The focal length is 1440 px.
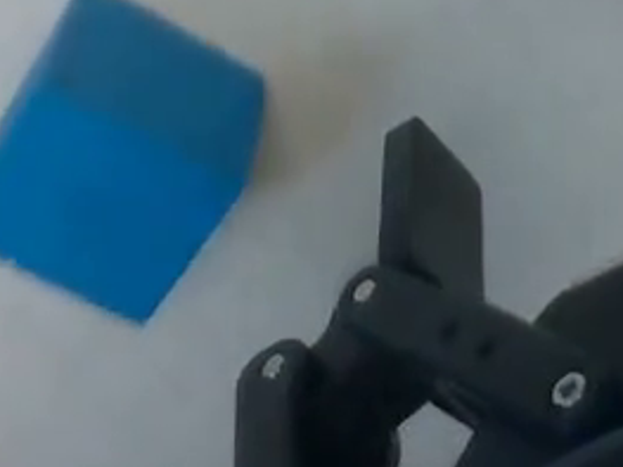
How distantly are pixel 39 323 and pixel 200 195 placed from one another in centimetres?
10.6

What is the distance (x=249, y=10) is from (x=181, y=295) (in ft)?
0.29

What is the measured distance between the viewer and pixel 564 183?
37.4 centimetres

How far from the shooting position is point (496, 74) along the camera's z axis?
0.36 metres

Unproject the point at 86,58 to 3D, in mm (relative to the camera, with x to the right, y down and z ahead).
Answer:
(-49, -39, 326)

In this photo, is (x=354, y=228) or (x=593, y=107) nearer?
(x=593, y=107)

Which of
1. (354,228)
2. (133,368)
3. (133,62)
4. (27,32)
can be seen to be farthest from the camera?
(133,368)

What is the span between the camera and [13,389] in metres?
0.43

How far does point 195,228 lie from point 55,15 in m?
0.07

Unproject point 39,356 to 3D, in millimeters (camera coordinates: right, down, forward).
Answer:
(-76, 35, 419)

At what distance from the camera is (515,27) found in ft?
1.15

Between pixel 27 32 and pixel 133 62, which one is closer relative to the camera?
pixel 133 62

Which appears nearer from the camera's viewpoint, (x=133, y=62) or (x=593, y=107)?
(x=133, y=62)

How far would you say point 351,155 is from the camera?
0.37 meters

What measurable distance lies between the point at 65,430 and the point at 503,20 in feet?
0.60

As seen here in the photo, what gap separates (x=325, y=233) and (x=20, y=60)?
3.52 inches

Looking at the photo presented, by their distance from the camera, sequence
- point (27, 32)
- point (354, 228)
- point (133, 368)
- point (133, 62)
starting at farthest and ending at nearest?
point (133, 368), point (354, 228), point (27, 32), point (133, 62)

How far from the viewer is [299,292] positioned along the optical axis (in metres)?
0.40

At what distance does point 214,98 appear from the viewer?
1.123 ft

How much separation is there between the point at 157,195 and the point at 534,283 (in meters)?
0.12

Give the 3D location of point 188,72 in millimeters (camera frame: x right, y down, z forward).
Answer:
(-29, -38, 345)

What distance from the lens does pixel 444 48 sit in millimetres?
354

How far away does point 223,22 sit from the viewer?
0.35 m
